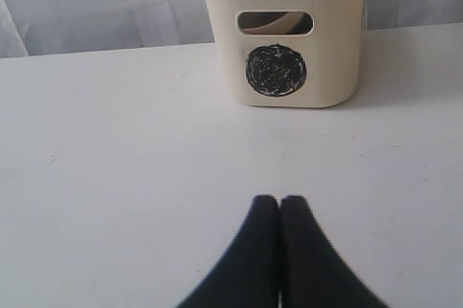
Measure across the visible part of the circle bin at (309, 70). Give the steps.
True span: about 15.6 cm
Edges: (210, 20), (361, 20)
Span in pixels = 361 - 210 = 151 px
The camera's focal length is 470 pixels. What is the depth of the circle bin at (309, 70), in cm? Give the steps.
Distance = focal length * true span / span in pixels = 470 * 15.6 / 151 = 48.6 cm
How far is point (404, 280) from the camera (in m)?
0.32
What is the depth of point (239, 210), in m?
0.39
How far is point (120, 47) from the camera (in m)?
0.81
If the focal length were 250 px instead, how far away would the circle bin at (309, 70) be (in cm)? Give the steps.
Distance = focal length * true span / span in pixels = 250 * 15.6 / 151 = 25.8 cm
